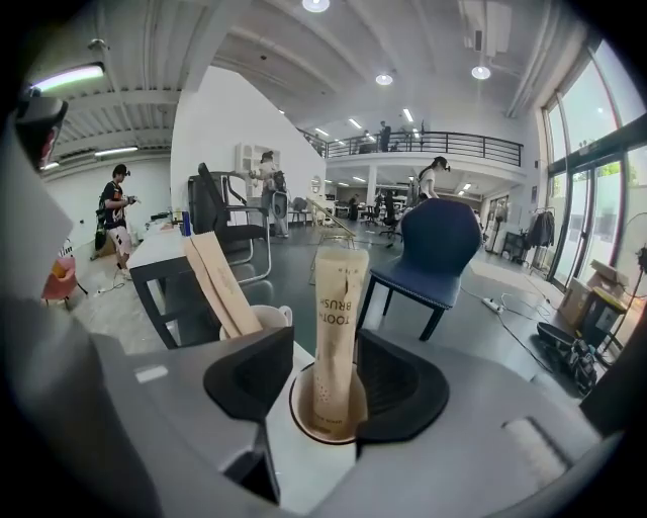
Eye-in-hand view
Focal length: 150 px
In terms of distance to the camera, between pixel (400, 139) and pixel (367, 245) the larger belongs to pixel (400, 139).
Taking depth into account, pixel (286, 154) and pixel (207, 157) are 1.94 m apart.
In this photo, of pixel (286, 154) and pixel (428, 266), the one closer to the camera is pixel (428, 266).
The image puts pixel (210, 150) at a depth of 2.02 m.
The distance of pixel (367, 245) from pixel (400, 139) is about 5.05 m.
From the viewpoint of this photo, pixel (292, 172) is 3.71 m away.
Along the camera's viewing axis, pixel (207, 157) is 2.01 m out.
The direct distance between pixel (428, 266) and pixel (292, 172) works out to 4.00 m.
